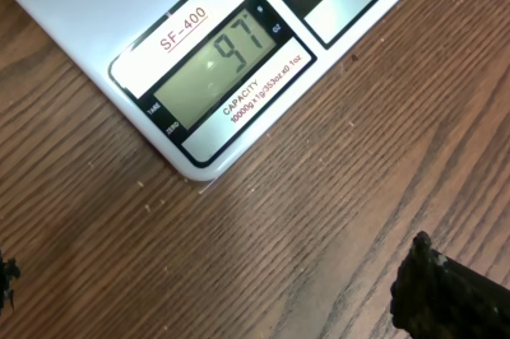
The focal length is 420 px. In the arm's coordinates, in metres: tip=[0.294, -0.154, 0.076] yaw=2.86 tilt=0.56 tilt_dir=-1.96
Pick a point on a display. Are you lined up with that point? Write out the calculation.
Display: at (237, 47)
Going straight down, the gripper lands at: (195, 215)
Error right in the picture ≈ 0.016 m
Error up in the picture ≈ 0.069 m
Picture right, in the arm's axes = (cos(yaw), sin(yaw)) = (cos(2.86), sin(2.86)) = (-0.961, 0.278)
Picture up, in the arm's axes = (-sin(yaw), cos(yaw)) = (-0.278, -0.961)
Move = error right × picture right + error up × picture up = 0.016 × (-0.961, 0.278) + 0.069 × (-0.278, -0.961) = (-0.035, -0.062) m
Goal = tip + move = (0.294, -0.154) + (-0.035, -0.062) = (0.259, -0.216) m
Length of the move = √((-0.035)² + (-0.062)²) = 0.071 m
Lined up (within 0.02 m)? 0.071 ≥ 0.02, so no
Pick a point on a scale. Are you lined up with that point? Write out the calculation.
Scale: at (205, 1)
Going straight down, the gripper lands at: (195, 215)
Error right in the picture ≈ 0.003 m
Error up in the picture ≈ 0.086 m
Picture right, in the arm's axes = (cos(yaw), sin(yaw)) = (cos(2.86), sin(2.86)) = (-0.961, 0.278)
Picture up, in the arm's axes = (-sin(yaw), cos(yaw)) = (-0.278, -0.961)
Move = error right × picture right + error up × picture up = 0.003 × (-0.961, 0.278) + 0.086 × (-0.278, -0.961) = (-0.027, -0.082) m
Goal = tip + move = (0.294, -0.154) + (-0.027, -0.082) = (0.267, -0.236) m
Length of the move = √((-0.027)² + (-0.082)²) = 0.086 m
Lined up (within 0.02 m)? 0.086 ≥ 0.02, so no
